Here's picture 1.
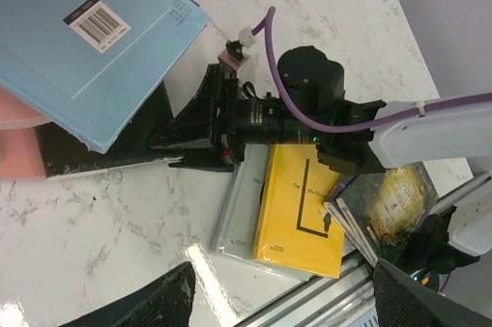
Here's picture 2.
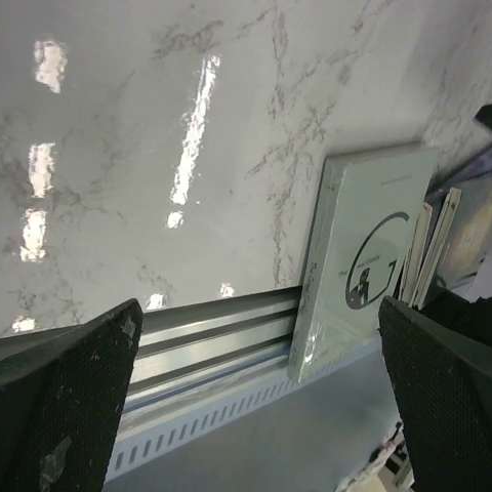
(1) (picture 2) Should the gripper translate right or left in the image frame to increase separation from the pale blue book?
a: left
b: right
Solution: a
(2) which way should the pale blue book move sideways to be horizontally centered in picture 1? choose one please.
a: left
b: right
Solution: b
